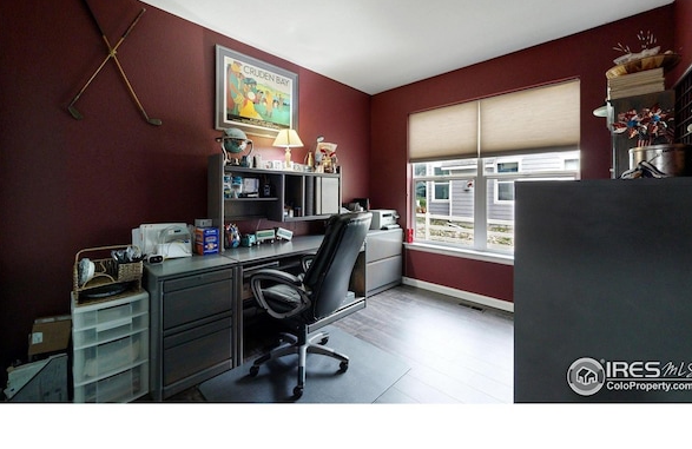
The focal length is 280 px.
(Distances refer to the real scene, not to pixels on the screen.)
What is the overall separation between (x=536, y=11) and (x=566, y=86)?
85 cm

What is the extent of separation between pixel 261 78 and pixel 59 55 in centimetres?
152

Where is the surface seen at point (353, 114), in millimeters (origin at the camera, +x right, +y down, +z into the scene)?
(89, -1560, 3951)

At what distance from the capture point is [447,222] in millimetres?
3791

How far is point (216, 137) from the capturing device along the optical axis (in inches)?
100.0

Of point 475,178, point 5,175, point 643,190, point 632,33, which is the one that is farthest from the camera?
point 475,178

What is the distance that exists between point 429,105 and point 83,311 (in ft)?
12.8

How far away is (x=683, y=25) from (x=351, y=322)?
3.35 metres

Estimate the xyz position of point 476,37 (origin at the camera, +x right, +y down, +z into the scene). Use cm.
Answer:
(124, -179, 270)

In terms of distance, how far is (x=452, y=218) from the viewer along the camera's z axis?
12.3 ft

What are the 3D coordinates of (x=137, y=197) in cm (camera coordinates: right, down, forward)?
(-164, -21, 210)

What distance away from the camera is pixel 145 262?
1866 millimetres

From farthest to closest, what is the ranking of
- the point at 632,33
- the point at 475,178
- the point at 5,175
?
the point at 475,178, the point at 632,33, the point at 5,175

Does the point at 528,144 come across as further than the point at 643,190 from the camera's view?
Yes

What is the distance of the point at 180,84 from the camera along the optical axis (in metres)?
2.30

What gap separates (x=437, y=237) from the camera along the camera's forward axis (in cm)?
388

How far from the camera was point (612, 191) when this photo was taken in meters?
0.68

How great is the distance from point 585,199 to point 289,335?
217 centimetres

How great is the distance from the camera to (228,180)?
7.91ft

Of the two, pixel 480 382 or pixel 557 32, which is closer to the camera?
pixel 480 382

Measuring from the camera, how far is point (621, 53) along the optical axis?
2.50 metres

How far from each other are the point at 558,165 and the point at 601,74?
827 mm

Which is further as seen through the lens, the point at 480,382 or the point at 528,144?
the point at 528,144
